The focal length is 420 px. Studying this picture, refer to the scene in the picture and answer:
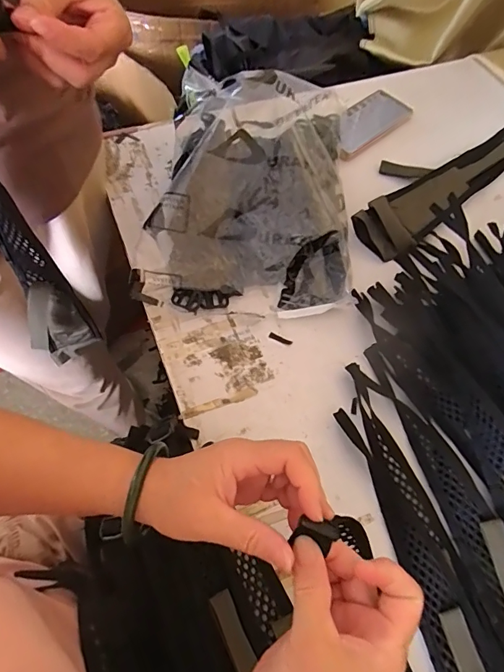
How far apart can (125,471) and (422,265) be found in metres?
0.411

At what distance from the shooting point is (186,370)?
0.481m

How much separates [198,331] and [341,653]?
34.9 cm

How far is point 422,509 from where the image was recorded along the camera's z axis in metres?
0.418

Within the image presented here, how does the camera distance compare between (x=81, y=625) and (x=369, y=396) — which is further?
(x=369, y=396)

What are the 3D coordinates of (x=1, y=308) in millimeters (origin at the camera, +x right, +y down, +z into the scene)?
(-332, -36, 567)

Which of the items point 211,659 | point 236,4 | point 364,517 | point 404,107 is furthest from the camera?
point 236,4

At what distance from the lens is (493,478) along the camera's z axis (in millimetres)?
421

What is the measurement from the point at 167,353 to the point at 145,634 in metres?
0.270

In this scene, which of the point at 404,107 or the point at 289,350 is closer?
the point at 289,350

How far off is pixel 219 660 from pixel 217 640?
0.014 metres

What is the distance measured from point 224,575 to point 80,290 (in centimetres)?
45.1

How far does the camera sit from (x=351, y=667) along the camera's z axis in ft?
0.733

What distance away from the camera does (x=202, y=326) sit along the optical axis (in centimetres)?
50.6

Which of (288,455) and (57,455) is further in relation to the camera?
(57,455)

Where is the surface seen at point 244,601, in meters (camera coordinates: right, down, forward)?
(-0.006, 0.235, 0.368)

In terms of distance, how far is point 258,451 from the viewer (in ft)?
0.896

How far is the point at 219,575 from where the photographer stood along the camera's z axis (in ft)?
1.221

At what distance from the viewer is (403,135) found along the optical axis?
0.670 m

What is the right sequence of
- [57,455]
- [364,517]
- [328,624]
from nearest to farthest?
[328,624]
[57,455]
[364,517]

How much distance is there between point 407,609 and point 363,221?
450 millimetres

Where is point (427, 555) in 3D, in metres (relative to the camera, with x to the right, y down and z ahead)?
(0.169, 0.211, 0.399)

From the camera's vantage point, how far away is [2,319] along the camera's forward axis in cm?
57.4
